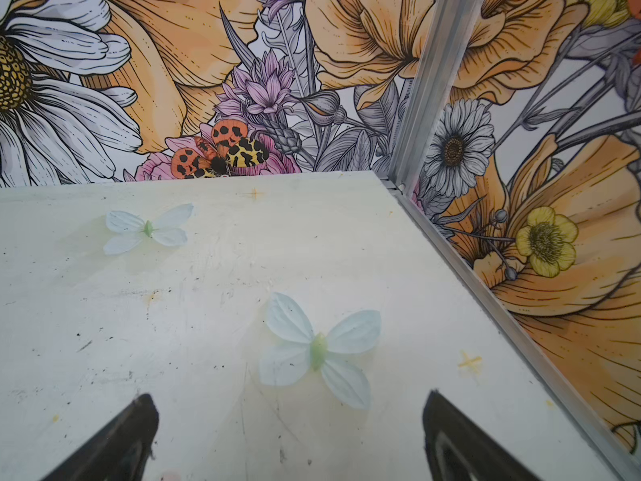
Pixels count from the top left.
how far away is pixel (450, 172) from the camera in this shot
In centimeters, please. 41.0 centimeters
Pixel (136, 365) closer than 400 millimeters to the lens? yes
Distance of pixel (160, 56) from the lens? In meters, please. 0.318 meters
